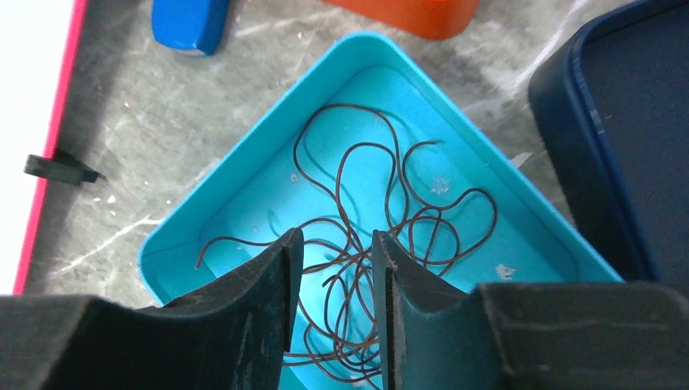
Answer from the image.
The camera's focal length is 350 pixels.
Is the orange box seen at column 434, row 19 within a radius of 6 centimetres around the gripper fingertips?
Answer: nope
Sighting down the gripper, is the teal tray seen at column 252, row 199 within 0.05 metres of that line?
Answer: nope
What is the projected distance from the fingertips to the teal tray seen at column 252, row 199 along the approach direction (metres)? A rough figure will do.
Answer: approximately 0.07 metres
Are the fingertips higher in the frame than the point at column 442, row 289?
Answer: yep
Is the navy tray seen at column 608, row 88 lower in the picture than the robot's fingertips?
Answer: nope
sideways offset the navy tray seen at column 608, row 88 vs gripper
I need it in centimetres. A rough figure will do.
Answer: right 15 centimetres
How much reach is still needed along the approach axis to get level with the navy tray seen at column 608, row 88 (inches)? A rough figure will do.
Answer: approximately 3 inches
